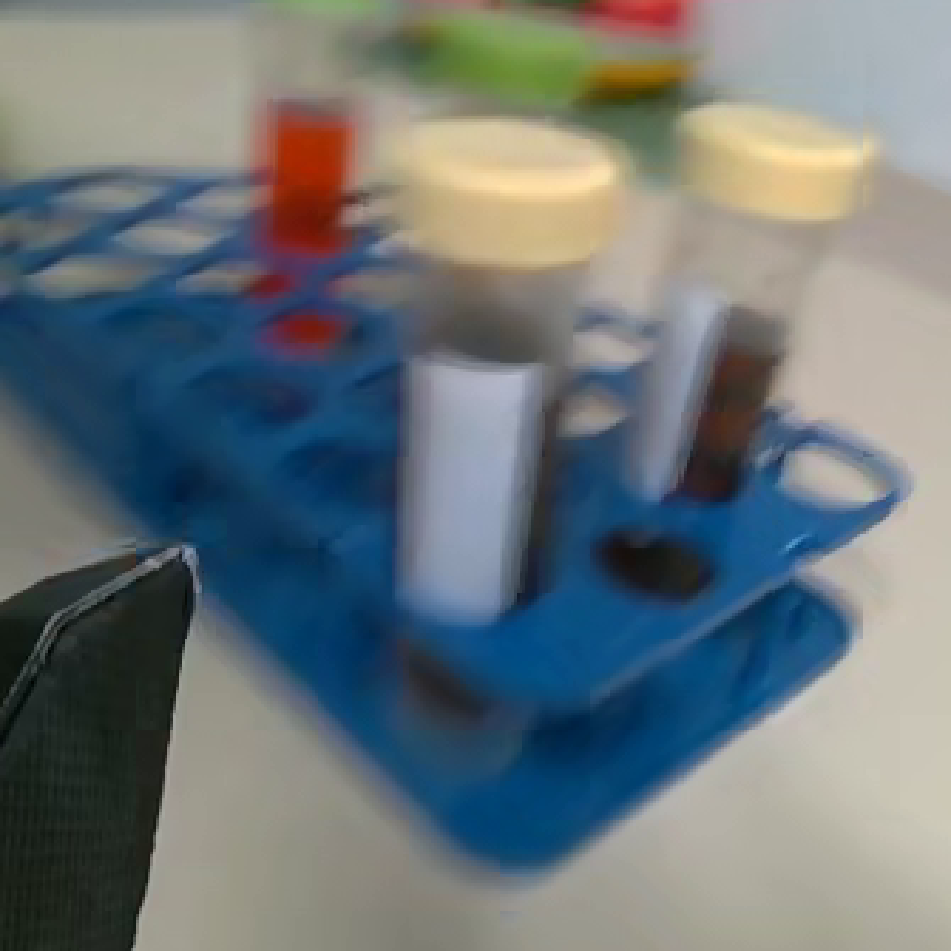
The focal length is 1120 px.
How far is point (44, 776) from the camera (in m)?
0.069
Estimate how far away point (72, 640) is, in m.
0.075
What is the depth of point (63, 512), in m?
0.267
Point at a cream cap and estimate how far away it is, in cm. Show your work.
Position in the image: (773, 163)
Edge pixels: (683, 141), (865, 186)
Apparent span = sqrt((865 - 683)**2 + (186 - 141)**2) = 187 px
Actual span ~ 3.3 cm
Distance = focal length * actual span / apparent span = 1120 * 3.3 / 187 = 19.8 cm
